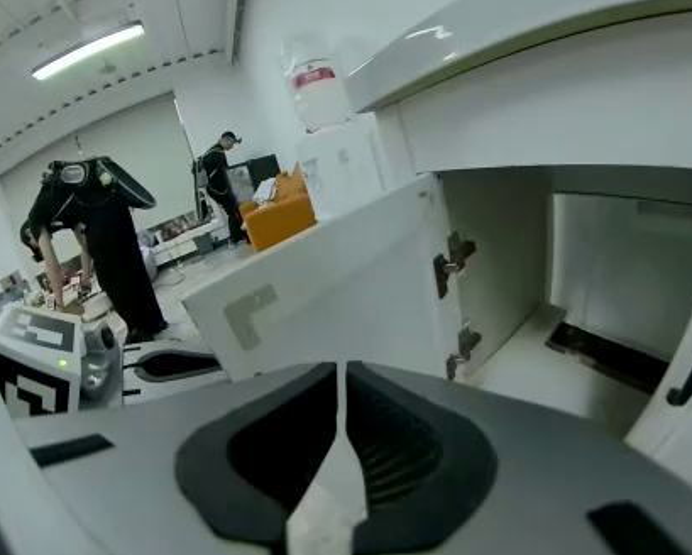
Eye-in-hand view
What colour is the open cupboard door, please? It is white.
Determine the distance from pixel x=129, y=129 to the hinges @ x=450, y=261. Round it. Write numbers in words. Four hundred fifty-two centimetres
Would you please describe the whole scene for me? A gripper with dark, padded jaws is in the foreground, facing an open white cupboard that looks mostly empty. Behind the door is a bright room with white walls, where people wearing dark clothes and gear on their backs are busy, one of them bending over. There is also a water bottle on a dispenser, some furniture and assorted items on the floor.
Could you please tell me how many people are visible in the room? There are two people visible.
